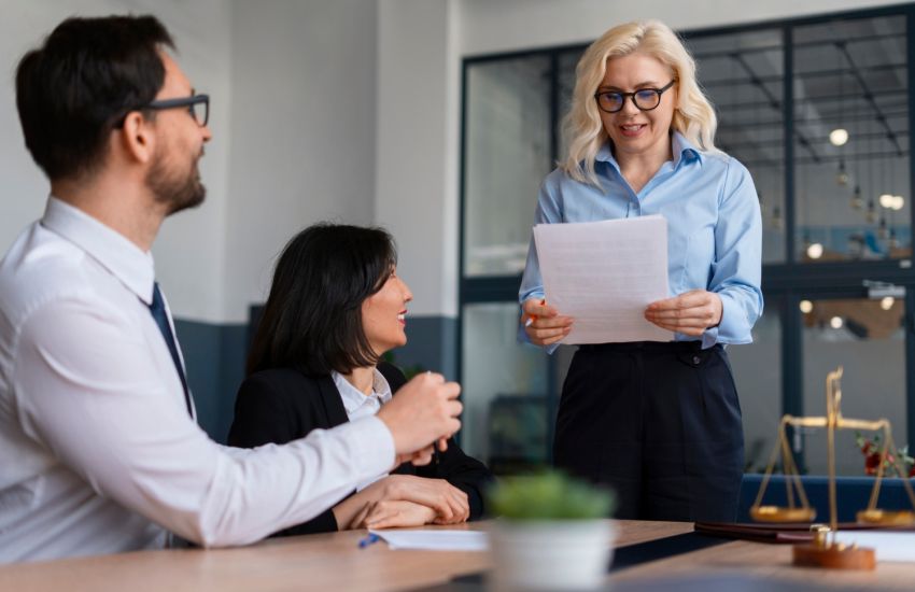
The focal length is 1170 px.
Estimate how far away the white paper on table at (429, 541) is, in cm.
168.4
